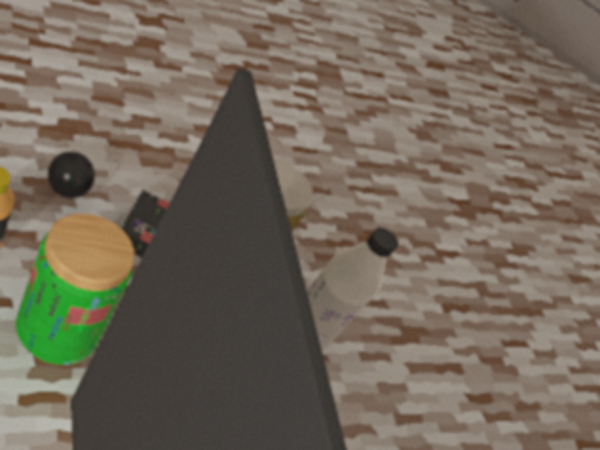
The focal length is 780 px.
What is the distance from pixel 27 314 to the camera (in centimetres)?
73.0

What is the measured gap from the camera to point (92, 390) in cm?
57.8

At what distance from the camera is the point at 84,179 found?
892 millimetres

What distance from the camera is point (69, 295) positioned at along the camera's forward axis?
68.3 centimetres

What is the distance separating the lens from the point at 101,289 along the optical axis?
689 millimetres

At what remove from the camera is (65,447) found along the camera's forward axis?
2.332 ft

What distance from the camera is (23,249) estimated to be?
0.84m

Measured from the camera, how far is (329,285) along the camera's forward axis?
855mm

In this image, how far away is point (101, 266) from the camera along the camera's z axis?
0.69 m
